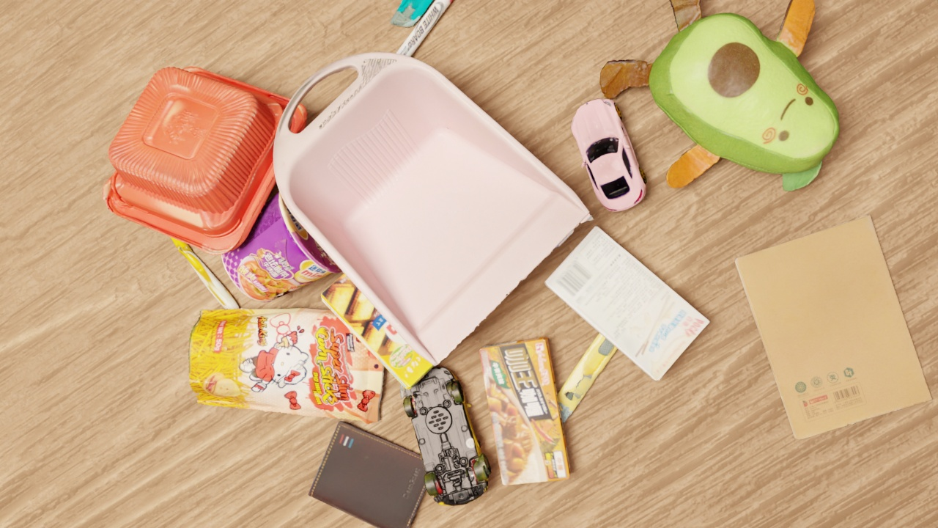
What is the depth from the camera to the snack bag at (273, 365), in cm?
75.1
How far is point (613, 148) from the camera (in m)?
0.696
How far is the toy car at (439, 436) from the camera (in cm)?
74.0
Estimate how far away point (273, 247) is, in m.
0.674
